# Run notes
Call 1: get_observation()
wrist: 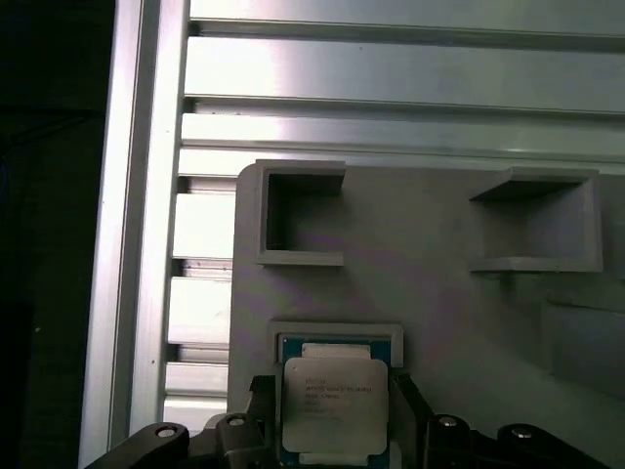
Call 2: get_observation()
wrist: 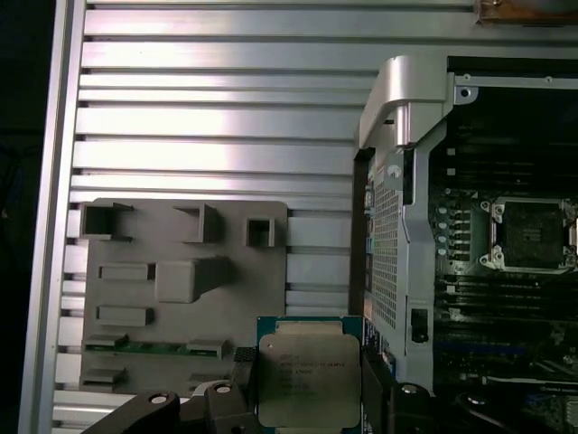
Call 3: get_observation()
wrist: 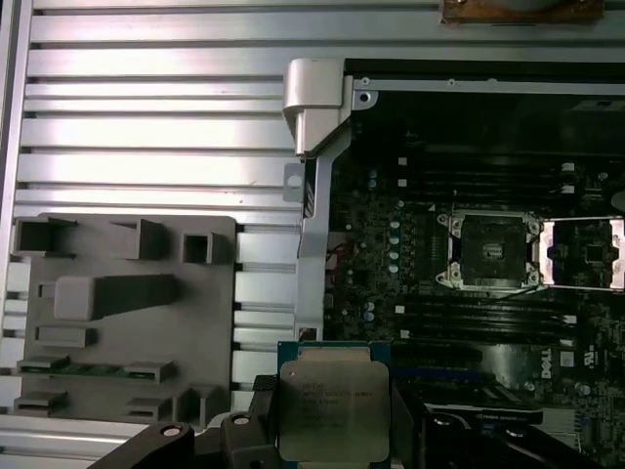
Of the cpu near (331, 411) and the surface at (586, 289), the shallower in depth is the cpu near (331, 411).
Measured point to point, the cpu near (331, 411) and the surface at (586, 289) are 316 mm apart.
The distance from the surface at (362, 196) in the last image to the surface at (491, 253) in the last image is 130 mm.
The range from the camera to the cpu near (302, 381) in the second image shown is 149 mm.
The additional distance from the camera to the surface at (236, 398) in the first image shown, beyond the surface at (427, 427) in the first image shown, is 66 mm.
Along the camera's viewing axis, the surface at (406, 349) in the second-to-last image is 212 mm out.
